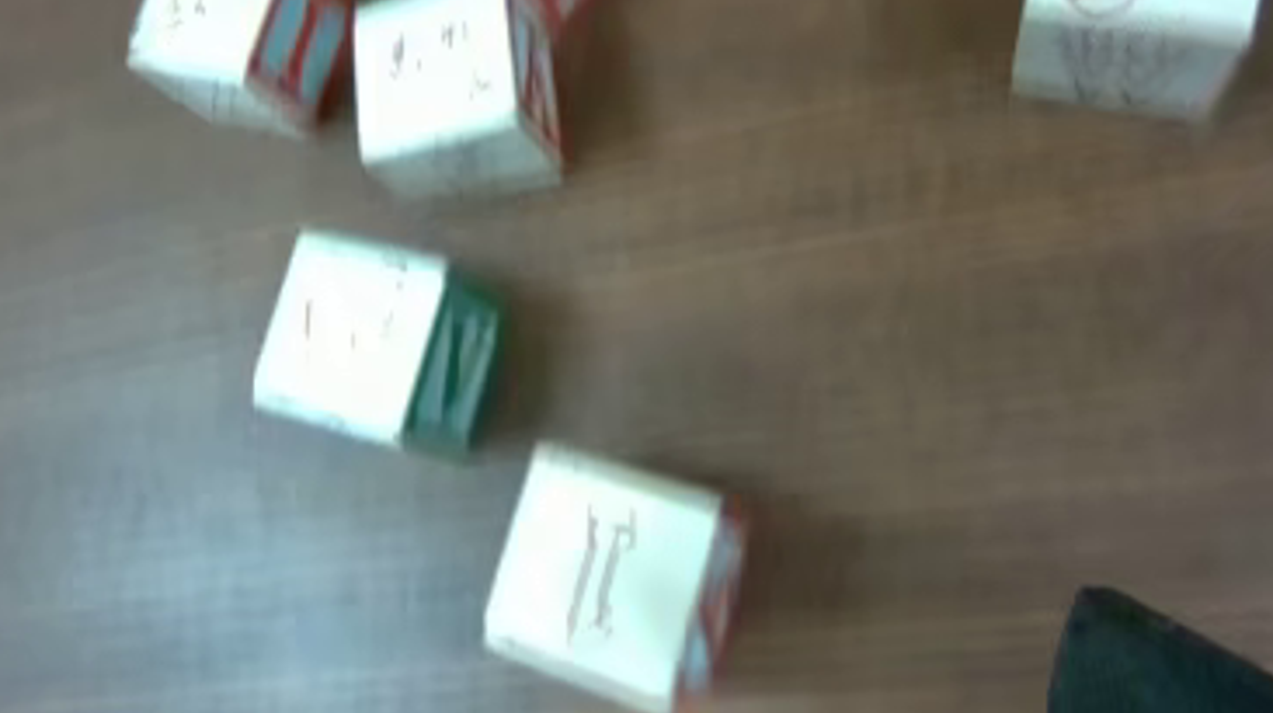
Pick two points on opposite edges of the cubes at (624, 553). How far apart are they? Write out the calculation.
Real size: about 3.2 cm
Edge pixels: (583, 688), (649, 475)
Size in pixels = sqrt((649 - 583)^2 + (688 - 475)^2) = 223 px
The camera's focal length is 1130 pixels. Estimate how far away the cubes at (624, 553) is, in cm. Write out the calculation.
Distance from the camera = focal length * real size / size in pixels = 1130 * 3.2 / 223 = 16.2 cm
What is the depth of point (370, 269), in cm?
19.4
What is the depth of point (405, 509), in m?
0.212
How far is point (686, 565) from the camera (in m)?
0.163
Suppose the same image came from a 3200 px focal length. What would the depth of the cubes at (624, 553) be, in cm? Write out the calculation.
Distance from the camera = focal length * real size / size in pixels = 3200 * 3.2 / 223 = 45.9 cm
